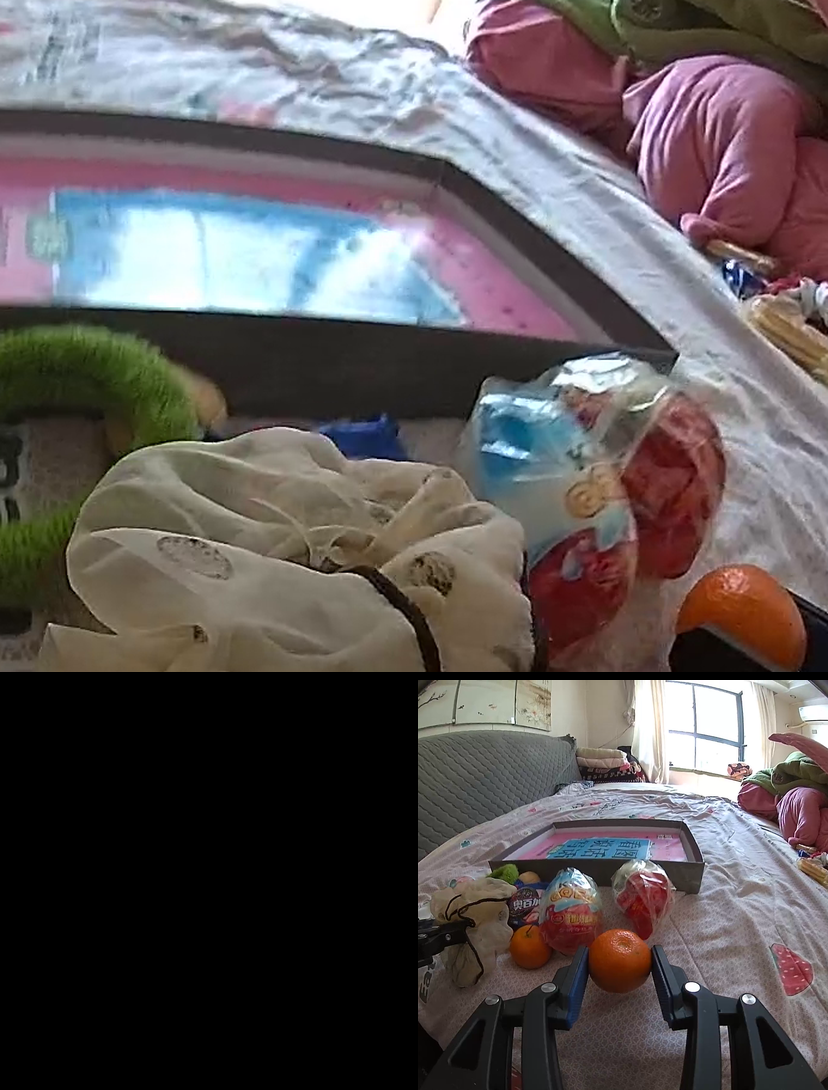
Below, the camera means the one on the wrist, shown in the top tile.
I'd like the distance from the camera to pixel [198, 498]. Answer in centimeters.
Looks like 9.8 centimeters.
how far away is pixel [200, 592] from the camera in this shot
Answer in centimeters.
Close to 7.8 centimeters.
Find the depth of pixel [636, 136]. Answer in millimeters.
The depth is 902 millimeters.
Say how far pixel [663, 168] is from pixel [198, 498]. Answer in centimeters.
They're about 82.2 centimeters apart.
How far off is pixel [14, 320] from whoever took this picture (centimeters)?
Close to 17.3 centimeters.
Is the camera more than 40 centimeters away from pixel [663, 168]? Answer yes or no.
Yes
